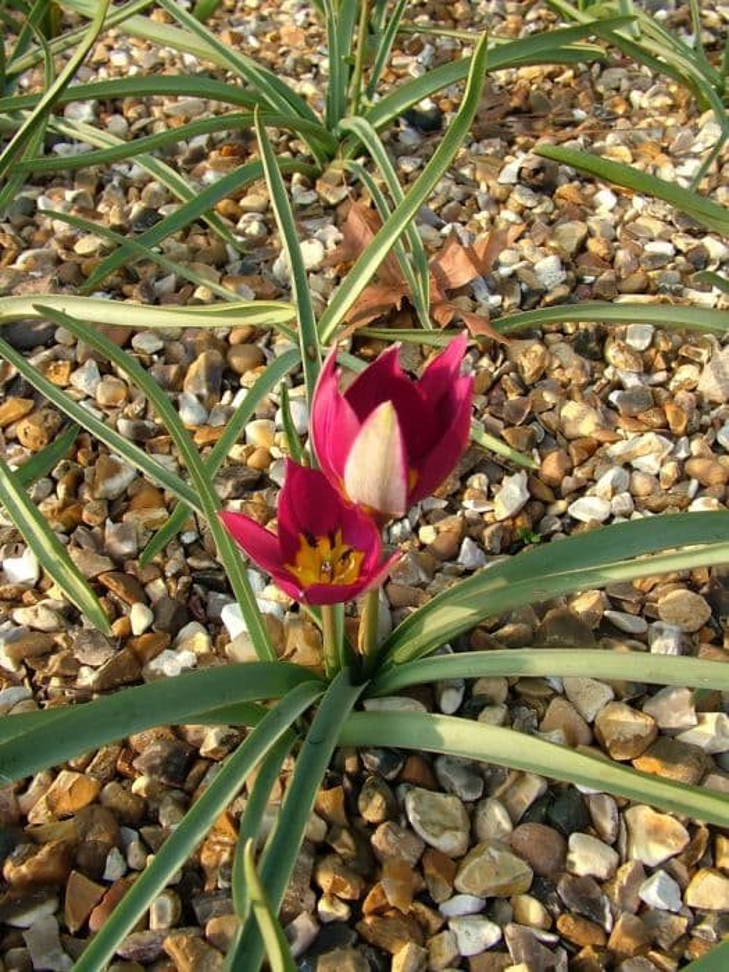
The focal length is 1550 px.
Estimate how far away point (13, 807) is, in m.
0.50
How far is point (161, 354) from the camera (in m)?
0.65
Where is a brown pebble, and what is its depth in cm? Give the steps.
Location: (192, 953)
Opposite edges: (164, 940), (221, 967)
Span in pixels = sqrt((221 - 164)^2 + (967 - 940)^2) = 63 px
Physical span: about 1.9 cm
Depth = focal length * physical span / span in pixels = 1550 * 1.9 / 63 = 46.7 cm
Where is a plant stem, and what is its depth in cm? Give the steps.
Location: (370, 631)
Opposite edges: (367, 674), (374, 588)
Span in pixels = sqrt((374 - 367)^2 + (674 - 588)^2) = 86 px
Physical span: about 2.7 cm
Depth = focal length * physical span / span in pixels = 1550 * 2.7 / 86 = 48.7 cm
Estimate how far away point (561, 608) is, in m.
0.55
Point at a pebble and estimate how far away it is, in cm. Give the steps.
Location: (492, 872)
Opposite edges: (457, 871), (532, 875)
Span in pixels = sqrt((532 - 457)^2 + (875 - 871)^2) = 75 px
Physical span: about 2.3 cm
Depth = focal length * physical span / span in pixels = 1550 * 2.3 / 75 = 47.5 cm
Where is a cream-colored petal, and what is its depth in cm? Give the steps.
Location: (378, 464)
Opposite edges: (378, 511), (383, 401)
Span in pixels = sqrt((383 - 378)^2 + (511 - 401)^2) = 110 px
Physical span: about 2.8 cm
Depth = focal length * physical span / span in pixels = 1550 * 2.8 / 110 = 39.5 cm
